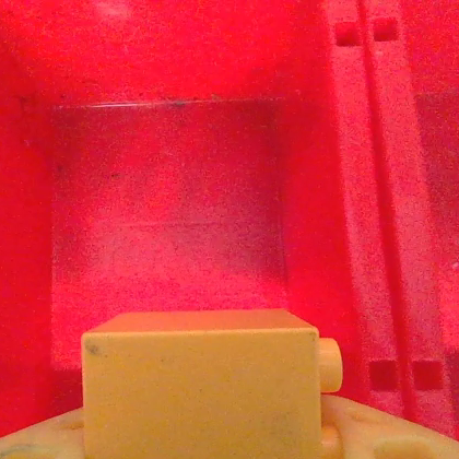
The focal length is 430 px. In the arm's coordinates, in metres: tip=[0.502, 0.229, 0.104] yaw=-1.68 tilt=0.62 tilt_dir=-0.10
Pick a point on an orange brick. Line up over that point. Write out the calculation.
Orange brick: at (198, 421)
Spot straight below the gripper: (211, 424)
Gap right in the picture ≈ -0.002 m
Gap up in the picture ≈ 0.007 m
Picture right, in the arm's axes = (cos(yaw), sin(yaw)) = (cos(-1.68), sin(-1.68)) = (-0.109, -0.994)
Picture up, in the arm's axes = (-sin(yaw), cos(yaw)) = (0.994, -0.109)
Move = gap right · picture right + gap up · picture up = -0.002 · (-0.109, -0.994) + 0.007 · (0.994, -0.109) = (0.007, 0.001) m
Target = tip + move = (0.502, 0.229) + (0.007, 0.001) = (0.509, 0.230) m
Distance to move = √(0.007² + 0.001²) = 0.007 m
Lined up before the move (within 0.02 m)? 0.007 < 0.02, so yes
